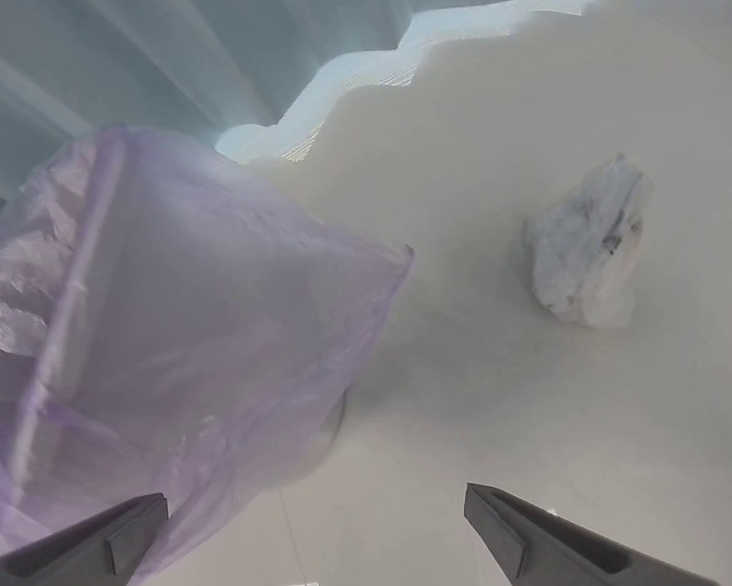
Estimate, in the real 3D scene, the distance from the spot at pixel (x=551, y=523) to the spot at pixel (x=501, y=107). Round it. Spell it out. Forty-five centimetres
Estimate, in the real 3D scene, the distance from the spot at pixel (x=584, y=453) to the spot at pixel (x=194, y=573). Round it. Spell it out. Forty-three centimetres
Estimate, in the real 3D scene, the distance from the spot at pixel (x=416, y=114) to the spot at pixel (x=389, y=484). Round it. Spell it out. Forty-five centimetres
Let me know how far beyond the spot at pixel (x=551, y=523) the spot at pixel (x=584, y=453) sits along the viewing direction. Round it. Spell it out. Fifteen centimetres
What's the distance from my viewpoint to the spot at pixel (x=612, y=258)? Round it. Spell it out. Nineteen centimetres
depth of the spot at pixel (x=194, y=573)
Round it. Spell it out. Twenty-six centimetres
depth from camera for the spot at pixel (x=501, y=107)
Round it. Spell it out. Thirty-eight centimetres
